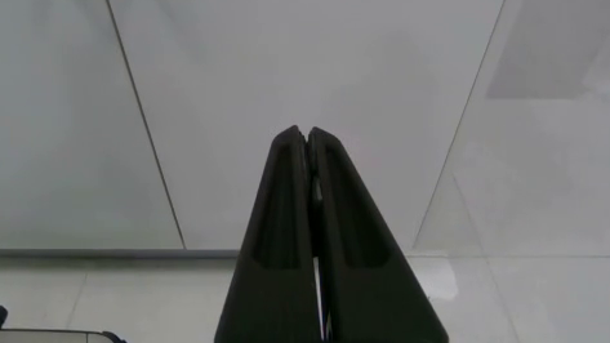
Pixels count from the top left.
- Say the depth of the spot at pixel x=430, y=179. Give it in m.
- Close to 0.601m.
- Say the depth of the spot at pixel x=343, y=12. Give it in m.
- Close to 0.420m.
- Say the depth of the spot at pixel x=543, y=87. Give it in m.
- Close to 1.186m.
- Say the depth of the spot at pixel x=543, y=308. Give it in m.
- Close to 0.788m.
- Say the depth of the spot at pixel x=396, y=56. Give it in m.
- Close to 0.458m.
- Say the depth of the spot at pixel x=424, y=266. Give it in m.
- Close to 0.832m.
